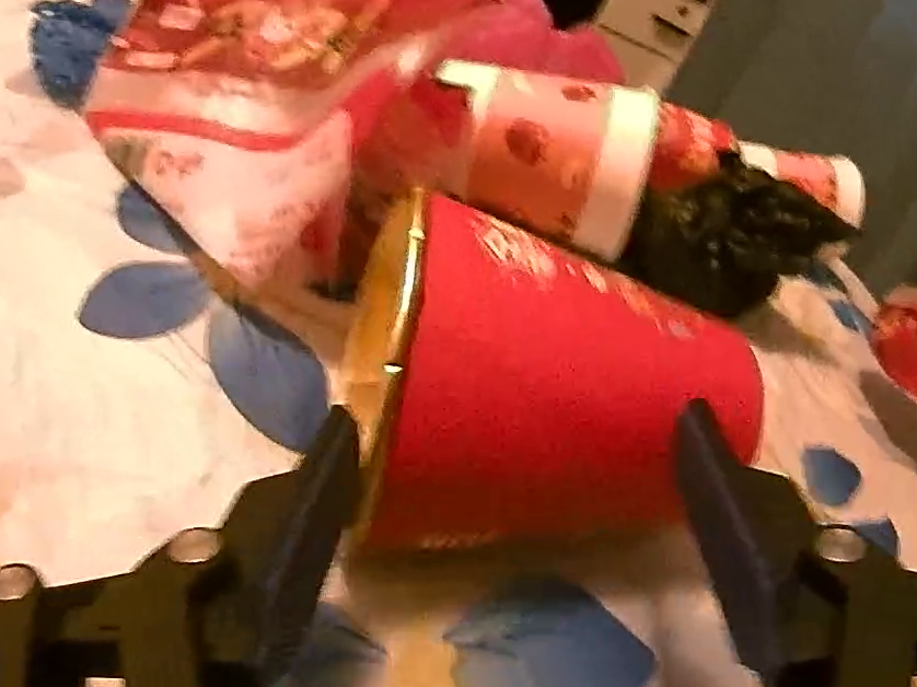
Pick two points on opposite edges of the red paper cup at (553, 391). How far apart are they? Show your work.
Actual span ≈ 5.7 cm
Opposite edges: (549, 244), (558, 536)
Apparent span = sqrt((558 - 549)^2 + (536 - 244)^2) = 292 px
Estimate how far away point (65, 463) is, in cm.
11.4
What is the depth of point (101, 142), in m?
0.19
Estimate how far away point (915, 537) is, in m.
0.22
